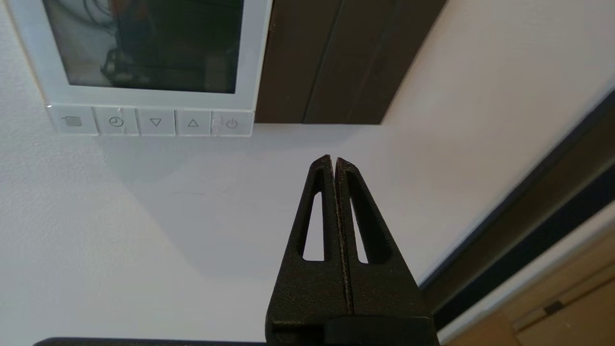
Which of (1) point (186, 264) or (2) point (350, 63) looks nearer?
(2) point (350, 63)

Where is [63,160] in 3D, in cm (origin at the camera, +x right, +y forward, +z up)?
(-12.4, 15.6, 0.9)

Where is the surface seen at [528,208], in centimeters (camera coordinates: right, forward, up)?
(23.7, 33.3, -3.4)

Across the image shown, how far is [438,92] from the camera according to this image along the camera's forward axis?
0.19m

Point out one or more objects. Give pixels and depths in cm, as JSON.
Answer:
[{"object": "power button", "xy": [232, 124], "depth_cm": 14.9}, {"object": "panel", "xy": [250, 52], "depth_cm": 12.8}]

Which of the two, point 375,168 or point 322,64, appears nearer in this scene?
point 322,64

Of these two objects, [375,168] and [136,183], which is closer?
[136,183]

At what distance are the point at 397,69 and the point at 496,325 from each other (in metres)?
2.03

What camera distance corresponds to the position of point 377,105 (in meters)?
0.18

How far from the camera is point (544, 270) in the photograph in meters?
0.68

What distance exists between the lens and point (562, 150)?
278mm

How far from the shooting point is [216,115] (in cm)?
14.4

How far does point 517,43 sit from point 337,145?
4.64 inches

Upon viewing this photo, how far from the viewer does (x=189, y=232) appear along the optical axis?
224 mm

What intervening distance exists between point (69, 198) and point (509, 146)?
1.028ft

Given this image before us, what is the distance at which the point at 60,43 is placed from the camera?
10.7 centimetres

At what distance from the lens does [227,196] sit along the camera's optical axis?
20.9 centimetres

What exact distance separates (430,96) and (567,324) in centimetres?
182.0
